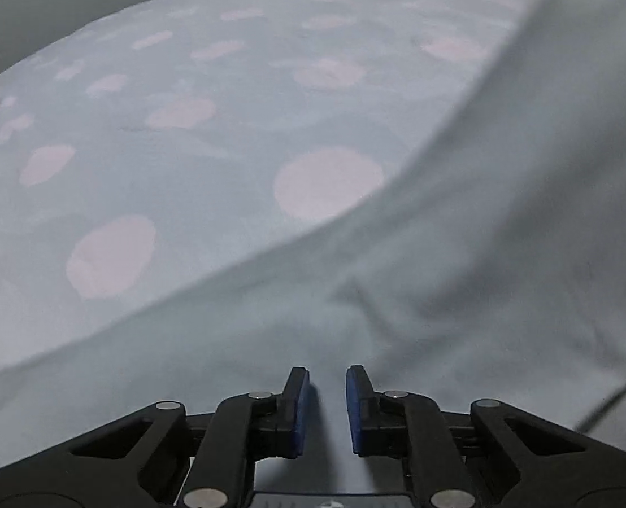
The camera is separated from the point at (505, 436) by 76 mm.
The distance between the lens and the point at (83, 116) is 406 mm.
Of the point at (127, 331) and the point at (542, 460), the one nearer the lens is the point at (542, 460).
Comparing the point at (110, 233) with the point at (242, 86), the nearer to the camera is the point at (110, 233).
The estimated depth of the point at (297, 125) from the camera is 312 mm.
